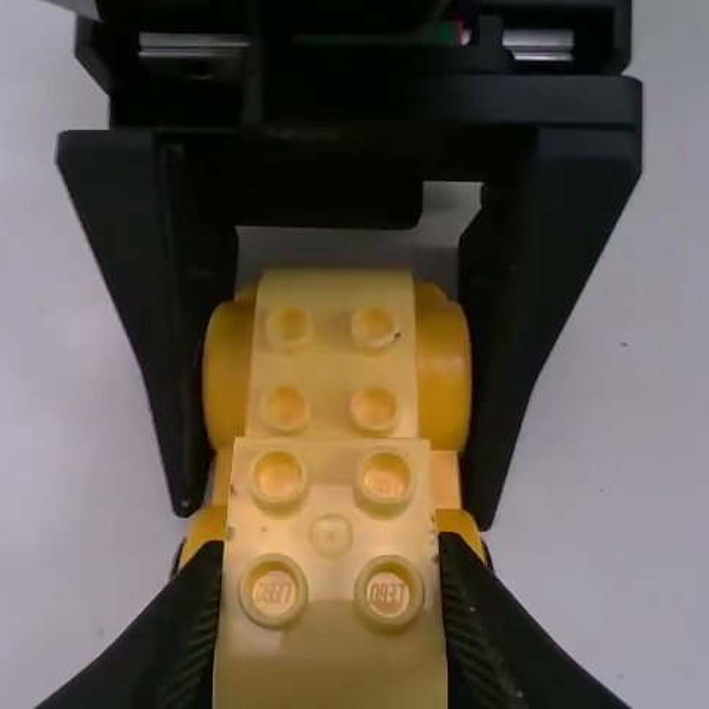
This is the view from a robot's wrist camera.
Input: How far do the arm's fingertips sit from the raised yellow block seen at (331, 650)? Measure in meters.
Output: 0.016 metres
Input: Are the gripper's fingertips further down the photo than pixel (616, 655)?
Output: no
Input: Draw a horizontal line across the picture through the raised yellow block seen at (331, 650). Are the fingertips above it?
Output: yes
